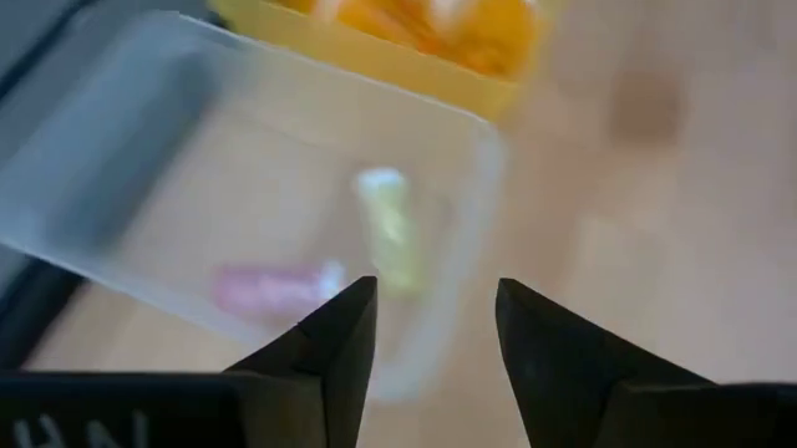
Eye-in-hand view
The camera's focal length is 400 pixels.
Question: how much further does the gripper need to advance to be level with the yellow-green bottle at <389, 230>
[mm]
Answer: 120 millimeters forward.

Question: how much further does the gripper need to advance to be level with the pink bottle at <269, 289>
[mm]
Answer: 95 millimeters forward.

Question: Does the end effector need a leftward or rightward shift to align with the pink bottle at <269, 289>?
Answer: Hmm, left.

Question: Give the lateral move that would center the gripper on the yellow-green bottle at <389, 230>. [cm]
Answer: From here, 1.8 centimeters to the left.

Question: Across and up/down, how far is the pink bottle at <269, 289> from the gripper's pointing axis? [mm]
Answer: Move the gripper 81 millimeters to the left and 49 millimeters down.

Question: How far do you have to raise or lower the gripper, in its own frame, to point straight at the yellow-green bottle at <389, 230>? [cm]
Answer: The gripper should go 2.5 centimeters down.

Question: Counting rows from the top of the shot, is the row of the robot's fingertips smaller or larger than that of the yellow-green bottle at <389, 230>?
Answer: The row number is larger for the robot's fingertips.

